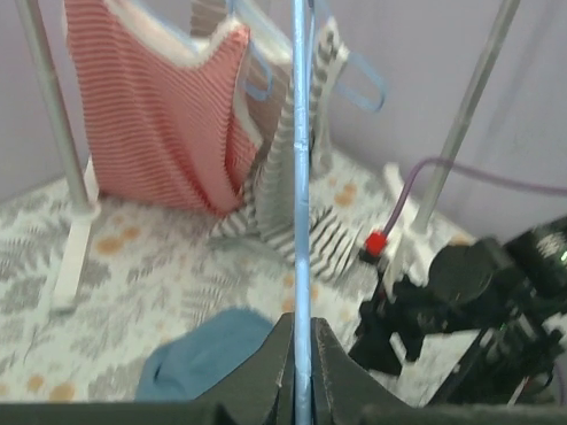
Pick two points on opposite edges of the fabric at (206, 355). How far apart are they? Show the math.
Physical size ≈ 19.6 cm
Edges: (135, 396), (268, 320)
Size in pixels = √((268 - 135)² + (396 - 320)²) = 153 px
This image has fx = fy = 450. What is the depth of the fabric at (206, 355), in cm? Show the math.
Depth = focal length · physical size / size in pixels = 450 · 19.6 / 153 = 57.6 cm
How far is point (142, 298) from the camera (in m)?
0.664
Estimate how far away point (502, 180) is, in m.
0.815
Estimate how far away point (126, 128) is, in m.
0.643
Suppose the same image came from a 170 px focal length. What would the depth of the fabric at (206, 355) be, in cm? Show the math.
Depth = focal length · physical size / size in pixels = 170 · 19.6 / 153 = 21.8 cm
